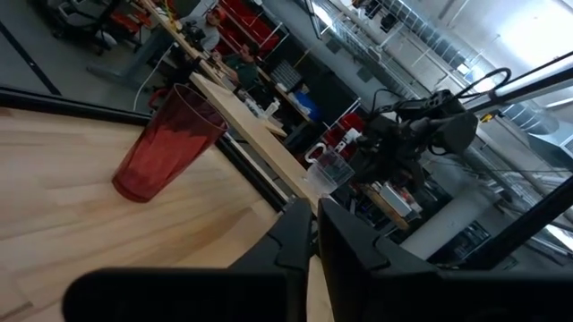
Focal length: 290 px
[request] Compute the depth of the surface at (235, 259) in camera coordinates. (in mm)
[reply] Estimated at 480 millimeters.
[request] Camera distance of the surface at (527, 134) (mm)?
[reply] I'd say 3298 millimeters.
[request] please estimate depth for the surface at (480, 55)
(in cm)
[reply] The surface at (480, 55) sits about 334.1 centimeters away.
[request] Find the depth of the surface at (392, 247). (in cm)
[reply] About 6.7 centimeters from the camera.
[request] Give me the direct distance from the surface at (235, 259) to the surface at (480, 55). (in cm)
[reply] 394.8 centimeters or so.
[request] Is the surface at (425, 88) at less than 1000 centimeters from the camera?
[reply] yes
